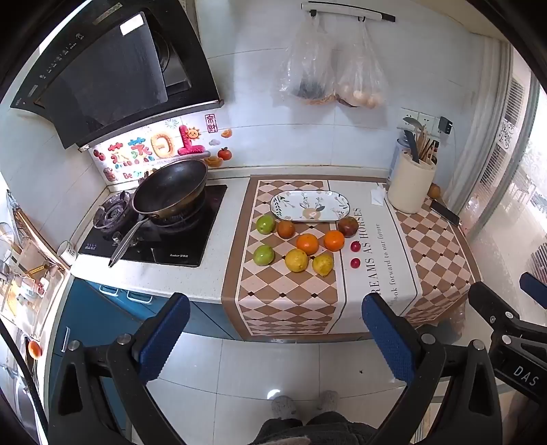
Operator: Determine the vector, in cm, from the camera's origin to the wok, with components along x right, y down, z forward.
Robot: (-44.6, -14.0, 73.7)
